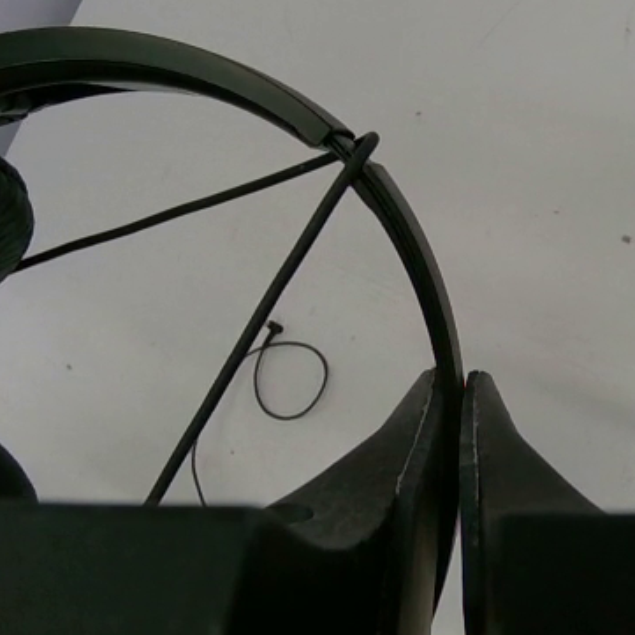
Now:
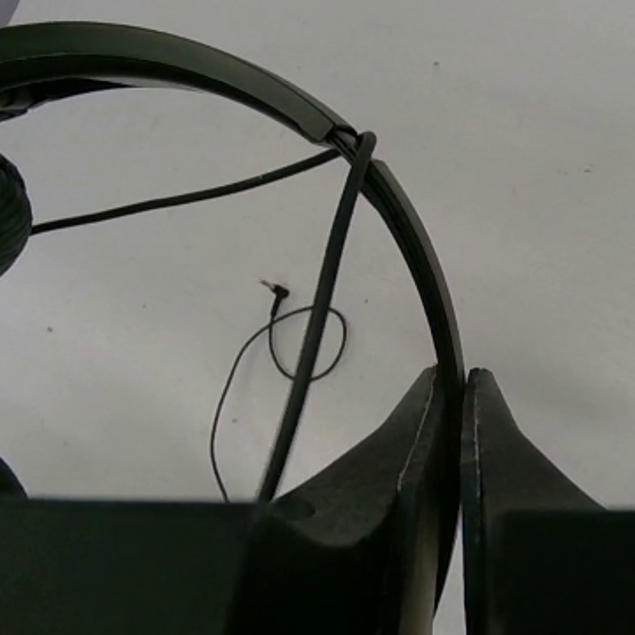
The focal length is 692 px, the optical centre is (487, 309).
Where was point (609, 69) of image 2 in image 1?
[577, 115]
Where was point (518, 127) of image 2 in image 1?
[492, 172]
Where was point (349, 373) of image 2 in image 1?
[336, 407]
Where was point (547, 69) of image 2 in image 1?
[520, 116]
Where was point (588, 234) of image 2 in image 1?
[556, 273]
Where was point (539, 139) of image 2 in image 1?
[512, 183]
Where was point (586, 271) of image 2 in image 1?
[555, 308]
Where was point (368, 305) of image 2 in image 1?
[355, 342]
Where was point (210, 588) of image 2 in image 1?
on the gripper
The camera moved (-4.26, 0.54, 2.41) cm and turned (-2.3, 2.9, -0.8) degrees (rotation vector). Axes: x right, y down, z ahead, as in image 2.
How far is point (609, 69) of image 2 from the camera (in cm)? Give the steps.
Match in image 1: (577, 115)
Lens distortion: small
Without the rotation = (577, 115) rotated by (2.3, -2.9, 0.8) degrees = (545, 87)
Parallax in x = 545 - 609 = -64 px
Pixels from centre = 545 - 487 = 58 px
Depth = (focal length * move right - pixels from centre * move ahead) / parallax = (692 * (-4.26) - 58 * 2.41) / (-64) = (-2947.92 - 139.78) / (-64) = -3087.7 / (-64) = 48.2 cm
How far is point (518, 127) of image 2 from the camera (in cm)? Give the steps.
Match in image 1: (492, 172)
Lens distortion: small
Without the rotation = (492, 172) rotated by (2.3, -2.9, 0.8) degrees = (459, 143)
Parallax in x = 459 - 518 = -59 px
Pixels from centre = 459 - 487 = -28 px
Depth = (focal length * move right - pixels from centre * move ahead) / parallax = (692 * (-4.26) - (-28) * 2.41) / (-59) = (-2947.92 - (-67.48)) / (-59) = -2880.44 / (-59) = 48.8 cm
